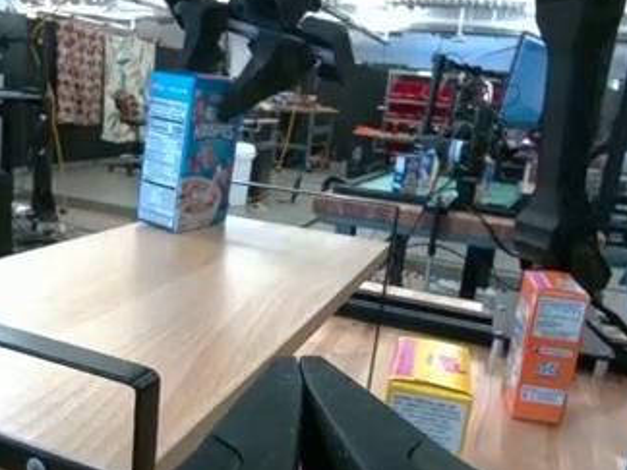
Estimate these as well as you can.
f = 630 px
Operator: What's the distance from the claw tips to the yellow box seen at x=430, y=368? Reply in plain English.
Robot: It's 25.1 cm.
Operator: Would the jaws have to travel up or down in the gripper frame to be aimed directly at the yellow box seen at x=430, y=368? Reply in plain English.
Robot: Shift down.
